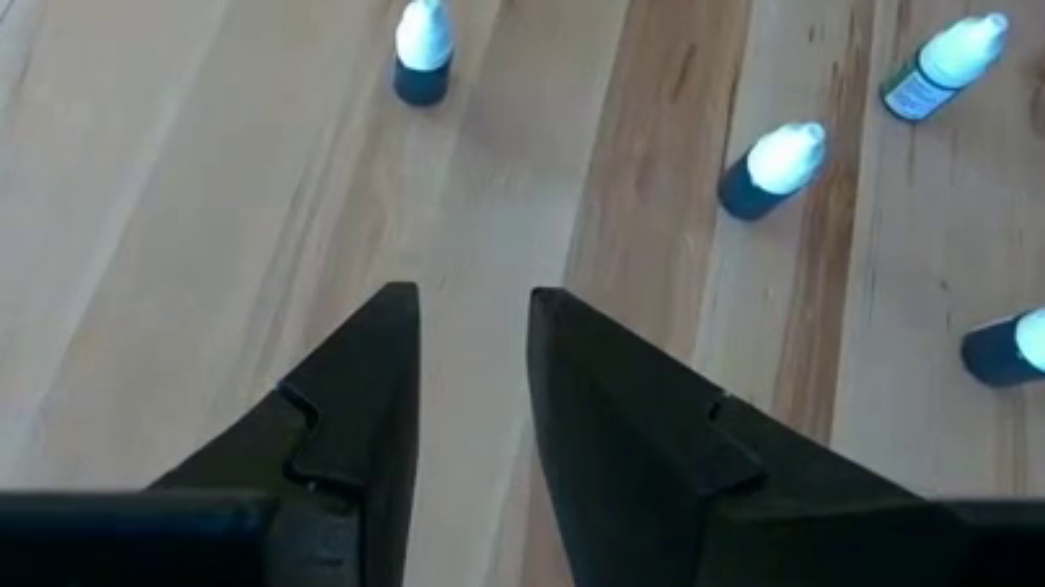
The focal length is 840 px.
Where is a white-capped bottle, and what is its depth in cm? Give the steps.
Pixel: (960, 55)
Endpoints: (891, 107), (1006, 20)
Span in pixels = sqrt((1006 - 891)^2 + (107 - 20)^2) = 144 px
Actual span ≈ 4.5 cm
Distance = focal length * actual span / span in pixels = 840 * 4.5 / 144 = 26.2 cm
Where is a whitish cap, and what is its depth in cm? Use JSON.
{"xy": [425, 21], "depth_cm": 24.9}
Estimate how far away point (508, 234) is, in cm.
27.0
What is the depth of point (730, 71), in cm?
29.7
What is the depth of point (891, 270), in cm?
27.1
